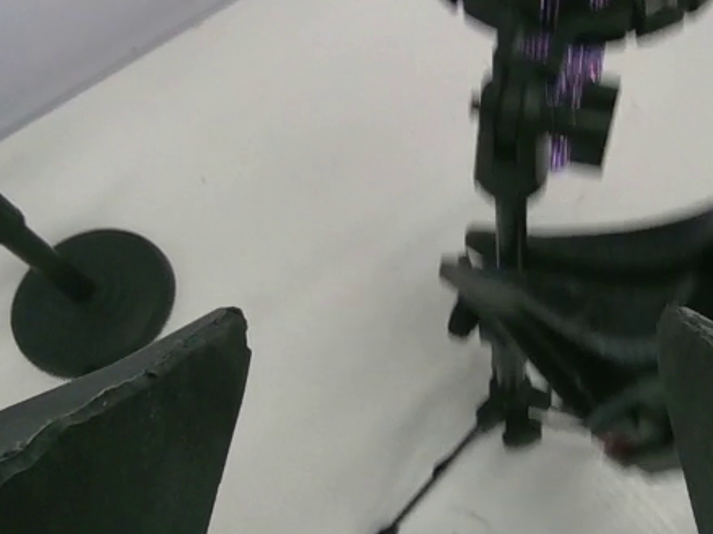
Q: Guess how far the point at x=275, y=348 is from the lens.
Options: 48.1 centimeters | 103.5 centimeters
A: 48.1 centimeters
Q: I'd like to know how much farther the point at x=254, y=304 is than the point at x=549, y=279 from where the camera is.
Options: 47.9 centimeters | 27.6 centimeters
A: 27.6 centimeters
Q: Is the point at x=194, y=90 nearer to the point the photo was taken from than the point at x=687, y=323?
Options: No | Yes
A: No
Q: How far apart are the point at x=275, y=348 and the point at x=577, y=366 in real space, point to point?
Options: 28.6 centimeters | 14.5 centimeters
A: 28.6 centimeters
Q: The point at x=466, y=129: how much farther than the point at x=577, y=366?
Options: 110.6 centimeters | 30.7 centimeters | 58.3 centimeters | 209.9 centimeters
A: 30.7 centimeters
